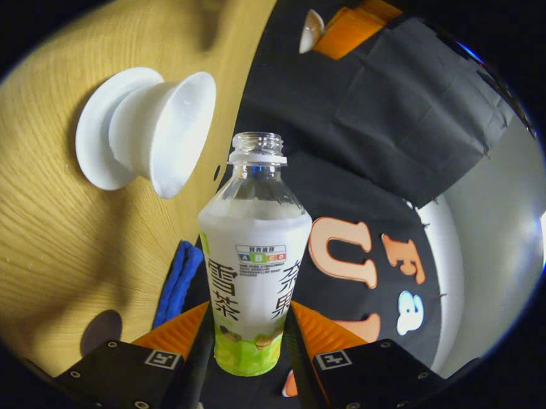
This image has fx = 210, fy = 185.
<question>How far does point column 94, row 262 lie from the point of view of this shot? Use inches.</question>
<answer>4.1</answer>
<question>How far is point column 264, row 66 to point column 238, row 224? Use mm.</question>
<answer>958</answer>
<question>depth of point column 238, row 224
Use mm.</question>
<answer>73</answer>
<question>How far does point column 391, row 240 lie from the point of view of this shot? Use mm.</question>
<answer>840</answer>
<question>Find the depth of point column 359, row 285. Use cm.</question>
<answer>59.0</answer>
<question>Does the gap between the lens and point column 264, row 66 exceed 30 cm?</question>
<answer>Yes</answer>
